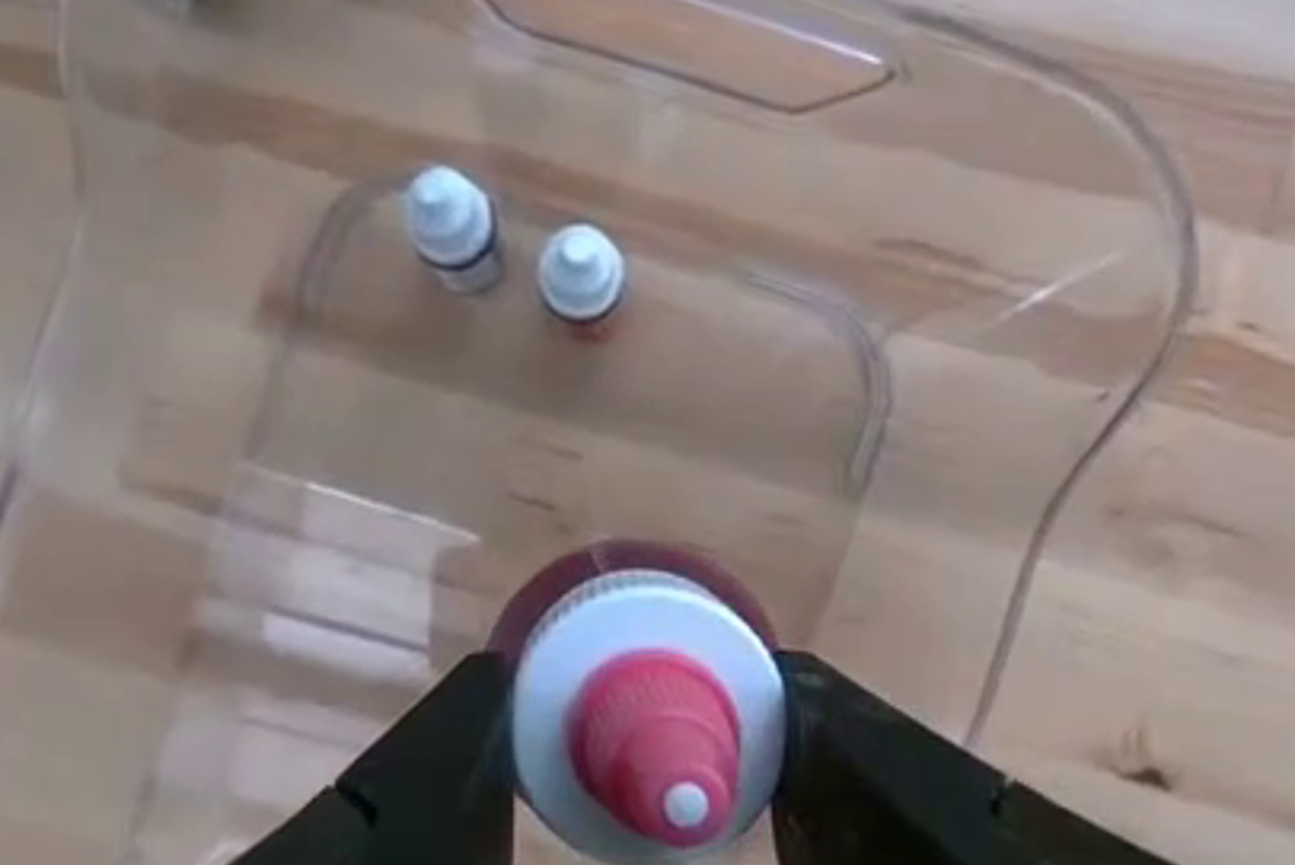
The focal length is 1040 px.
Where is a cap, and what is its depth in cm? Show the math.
Position in the image: (655, 722)
Edge pixels: (655, 652), (655, 837)
Apparent span = 837 - 652 = 185 px
Real span ≈ 1.6 cm
Distance from the camera = focal length · real span / apparent span = 1040 · 1.6 / 185 = 9.0 cm
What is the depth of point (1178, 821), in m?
0.252
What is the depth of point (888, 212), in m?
0.252
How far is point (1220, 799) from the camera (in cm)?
25.1
